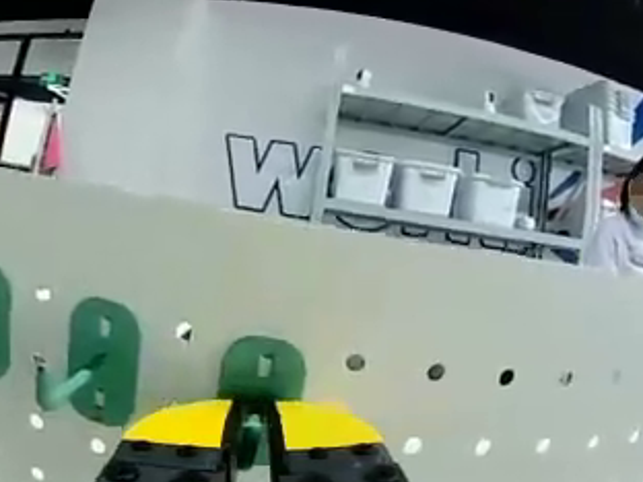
[request] how far between the point at (130, 174) and the point at (73, 299)
A) 1234 cm
B) 561 cm
C) 255 cm
[reply] C) 255 cm
[request] the depth at the point at (271, 159)?
A) 57 cm
B) 260 cm
C) 157 cm
D) 95 cm
[reply] B) 260 cm
[request] distance from camera to the point at (34, 95)?
A) 143 cm
B) 294 cm
[reply] B) 294 cm
[request] From the camera's point of view, is the point at (524, 132) more than 400 cm away?
A) Yes
B) No
[reply] B) No
[request] Distance of the point at (532, 31) from the lens?
A) 255 cm
B) 454 cm
C) 807 cm
[reply] A) 255 cm
[request] Next, the distance between the point at (34, 95) and the point at (271, 159).
A) 110 cm
B) 224 cm
C) 455 cm
[reply] B) 224 cm
